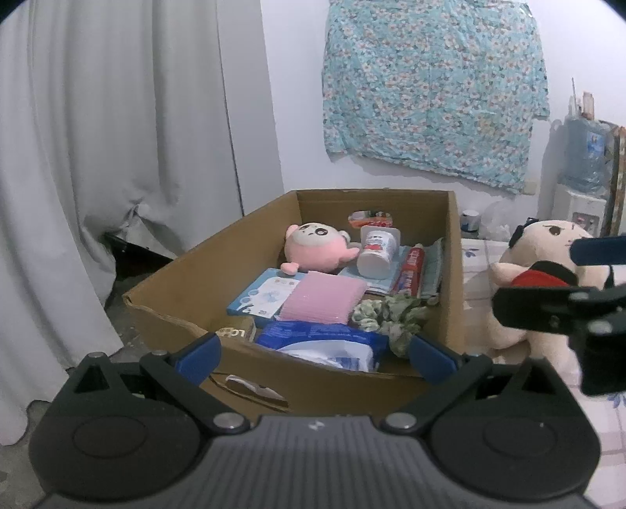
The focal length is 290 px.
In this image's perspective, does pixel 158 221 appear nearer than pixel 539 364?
No

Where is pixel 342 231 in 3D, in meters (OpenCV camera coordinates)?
(0.047, -0.060, 0.523)

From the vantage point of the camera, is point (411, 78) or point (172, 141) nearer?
point (172, 141)

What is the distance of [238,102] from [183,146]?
1.120 ft

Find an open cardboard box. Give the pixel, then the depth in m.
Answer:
(176,274), 0.292 m

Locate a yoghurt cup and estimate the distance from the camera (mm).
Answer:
(378, 253), 406 mm

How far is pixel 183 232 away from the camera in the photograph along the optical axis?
49.21 inches

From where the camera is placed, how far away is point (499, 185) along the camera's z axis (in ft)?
4.650

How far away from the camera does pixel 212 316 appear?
13.56 inches

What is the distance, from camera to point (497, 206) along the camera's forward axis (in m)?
1.380

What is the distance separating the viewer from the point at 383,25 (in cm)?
123.4

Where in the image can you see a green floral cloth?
[391,313]

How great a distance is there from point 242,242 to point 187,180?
981mm

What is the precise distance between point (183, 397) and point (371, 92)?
1.768m

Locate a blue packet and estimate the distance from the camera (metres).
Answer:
(325, 345), 0.267 metres

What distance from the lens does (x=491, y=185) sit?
143.8 centimetres

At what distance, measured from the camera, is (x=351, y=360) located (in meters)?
0.249

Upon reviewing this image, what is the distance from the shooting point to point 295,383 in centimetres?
17.2

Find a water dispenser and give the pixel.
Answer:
(583, 176)

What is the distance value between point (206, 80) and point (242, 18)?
35.9cm

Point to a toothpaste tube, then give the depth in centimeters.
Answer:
(411, 270), 39.2 centimeters

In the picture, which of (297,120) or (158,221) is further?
(297,120)

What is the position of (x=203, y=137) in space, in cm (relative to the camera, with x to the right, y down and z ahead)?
(-52.0, -59.2, 119.8)
